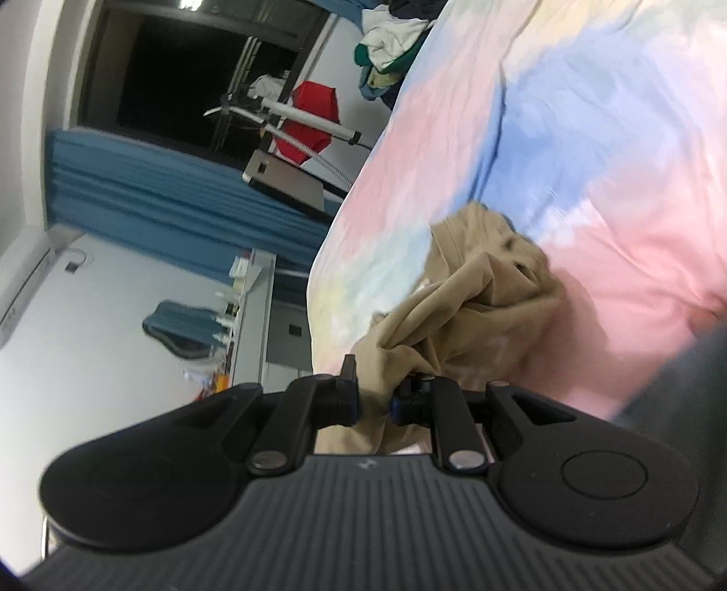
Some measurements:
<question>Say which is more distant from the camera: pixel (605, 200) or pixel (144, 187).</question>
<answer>Pixel (144, 187)</answer>
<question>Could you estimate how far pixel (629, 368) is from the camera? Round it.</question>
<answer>0.18 m</answer>
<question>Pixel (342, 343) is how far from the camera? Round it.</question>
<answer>0.64 m</answer>
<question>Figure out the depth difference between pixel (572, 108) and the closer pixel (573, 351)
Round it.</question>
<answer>0.04 m</answer>
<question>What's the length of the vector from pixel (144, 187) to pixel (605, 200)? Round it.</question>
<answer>2.41 m</answer>
